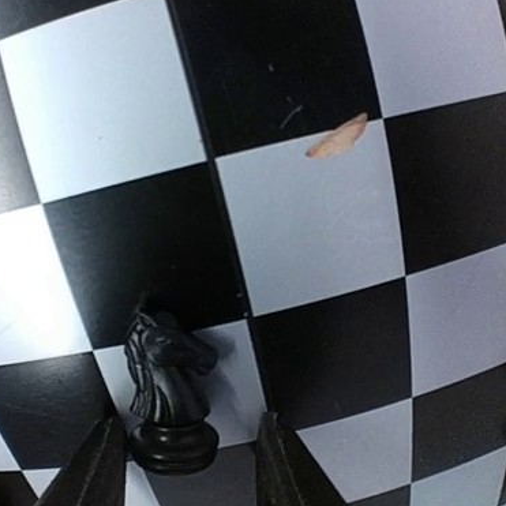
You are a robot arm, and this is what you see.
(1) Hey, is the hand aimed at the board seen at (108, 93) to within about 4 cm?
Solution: no
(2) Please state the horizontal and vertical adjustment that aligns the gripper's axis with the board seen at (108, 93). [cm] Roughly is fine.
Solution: left 1 cm, up 7 cm
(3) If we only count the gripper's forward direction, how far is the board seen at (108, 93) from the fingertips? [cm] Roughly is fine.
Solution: about 2 cm
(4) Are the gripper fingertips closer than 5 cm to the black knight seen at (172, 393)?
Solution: yes
